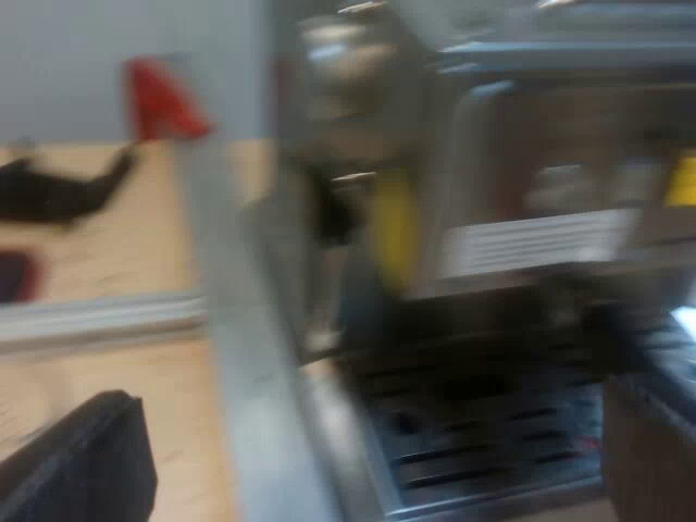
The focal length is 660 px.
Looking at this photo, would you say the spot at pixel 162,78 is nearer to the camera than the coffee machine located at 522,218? no
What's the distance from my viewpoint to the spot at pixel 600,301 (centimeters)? 49.0 centimeters
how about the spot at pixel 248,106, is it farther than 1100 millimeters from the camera no
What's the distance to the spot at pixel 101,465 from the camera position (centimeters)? 10.1 centimeters
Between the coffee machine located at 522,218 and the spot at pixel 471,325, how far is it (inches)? 9.3 inches
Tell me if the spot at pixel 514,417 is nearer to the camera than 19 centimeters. no
